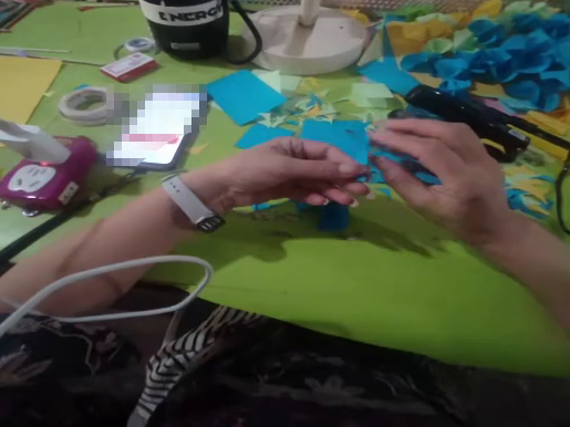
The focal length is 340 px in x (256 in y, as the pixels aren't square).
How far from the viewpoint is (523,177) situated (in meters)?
0.382

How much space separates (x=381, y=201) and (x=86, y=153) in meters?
0.316

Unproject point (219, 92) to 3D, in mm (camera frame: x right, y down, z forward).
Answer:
(-87, -211, 426)

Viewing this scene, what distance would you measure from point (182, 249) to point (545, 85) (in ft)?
1.615

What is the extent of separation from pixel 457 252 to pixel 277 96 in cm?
30.0

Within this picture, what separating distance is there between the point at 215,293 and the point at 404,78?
0.429 meters

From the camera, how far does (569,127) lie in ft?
1.380

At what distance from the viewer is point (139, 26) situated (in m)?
0.505

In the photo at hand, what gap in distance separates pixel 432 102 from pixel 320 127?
0.130 meters

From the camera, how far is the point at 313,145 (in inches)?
10.93

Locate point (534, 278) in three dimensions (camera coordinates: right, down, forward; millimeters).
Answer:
(175, 58, 267)

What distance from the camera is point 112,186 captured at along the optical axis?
0.352m

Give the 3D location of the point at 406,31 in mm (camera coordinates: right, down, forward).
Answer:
(188, -365, 478)

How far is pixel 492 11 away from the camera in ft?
1.532

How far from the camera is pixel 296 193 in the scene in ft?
1.003

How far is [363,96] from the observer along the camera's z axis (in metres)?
0.436

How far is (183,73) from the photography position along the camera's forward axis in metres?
0.448

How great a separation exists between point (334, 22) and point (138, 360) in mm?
595
